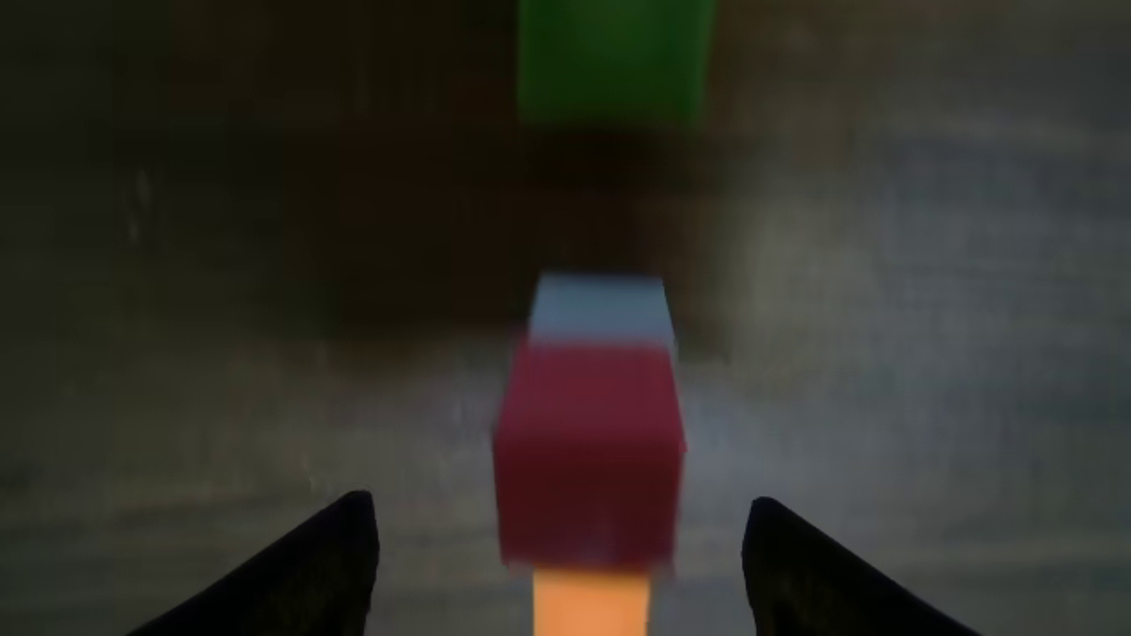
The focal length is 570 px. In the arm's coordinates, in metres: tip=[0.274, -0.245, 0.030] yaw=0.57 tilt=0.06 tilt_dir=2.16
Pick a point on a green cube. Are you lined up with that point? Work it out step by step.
Green cube: at (614, 62)
Spot straight below the gripper: (554, 531)
Gap right in the image: about 0.008 m
Gap up in the image: about 0.072 m
Image right, in the arm's axes = (cos(yaw), sin(yaw)) = (cos(0.57), sin(0.57)) = (0.842, 0.540)
Image up, in the arm's axes = (-sin(yaw), cos(yaw)) = (-0.540, 0.842)
Move = gap right * image right + gap up * image up = 0.008 * (0.842, 0.540) + 0.072 * (-0.540, 0.842) = (-0.032, 0.065) m
Goal = tip + move = (0.274, -0.245) + (-0.032, 0.065) = (0.242, -0.180) m
Length of the move = sqrt((-0.032)^2 + 0.065^2) = 0.072 m
Lined up (within 0.02 m)? 0.072 >= 0.02, so no
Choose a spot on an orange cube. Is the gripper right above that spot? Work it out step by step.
Orange cube: at (592, 606)
Spot straight below the gripper: (554, 531)
Gap right in the image: about 0.007 m
Gap up in the image: about -0.034 m
Image right, in the arm's axes = (cos(yaw), sin(yaw)) = (cos(0.57), sin(0.57)) = (0.842, 0.540)
Image up, in the arm's axes = (-sin(yaw), cos(yaw)) = (-0.540, 0.842)
Move = gap right * image right + gap up * image up = 0.007 * (0.842, 0.540) + (-0.034) * (-0.540, 0.842) = (0.024, -0.025) m
Goal = tip + move = (0.274, -0.245) + (0.024, -0.025) = (0.298, -0.270) m
Length of the move = sqrt(0.024^2 + (-0.025)^2) = 0.035 m
Lined up (within 0.02 m)? 0.035 >= 0.02, so no
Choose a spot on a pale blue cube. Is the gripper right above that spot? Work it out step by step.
Pale blue cube: at (601, 313)
Spot straight below the gripper: (554, 531)
Gap right in the image: about 0.007 m
Gap up in the image: about 0.030 m
Image right, in the arm's axes = (cos(yaw), sin(yaw)) = (cos(0.57), sin(0.57)) = (0.842, 0.540)
Image up, in the arm's axes = (-sin(yaw), cos(yaw)) = (-0.540, 0.842)
Move = gap right * image right + gap up * image up = 0.007 * (0.842, 0.540) + 0.030 * (-0.540, 0.842) = (-0.010, 0.029) m
Goal = tip + move = (0.274, -0.245) + (-0.010, 0.029) = (0.264, -0.216) m
Length of the move = sqrt((-0.010)^2 + 0.029^2) = 0.031 m
Lined up (within 0.02 m)? 0.031 >= 0.02, so no
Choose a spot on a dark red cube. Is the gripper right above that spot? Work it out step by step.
Dark red cube: at (587, 463)
Spot straight below the gripper: (554, 531)
Gap right in the image: about 0.005 m
Gap up in the image: about 0.024 m
Image right, in the arm's axes = (cos(yaw), sin(yaw)) = (cos(0.57), sin(0.57)) = (0.842, 0.540)
Image up, in the arm's axes = (-sin(yaw), cos(yaw)) = (-0.540, 0.842)
Move = gap right * image right + gap up * image up = 0.005 * (0.842, 0.540) + 0.024 * (-0.540, 0.842) = (-0.009, 0.023) m
Goal = tip + move = (0.274, -0.245) + (-0.009, 0.023) = (0.265, -0.222) m
Length of the move = sqrt((-0.009)^2 + 0.023^2) = 0.025 m
Lined up (within 0.02 m)? 0.025 >= 0.02, so no
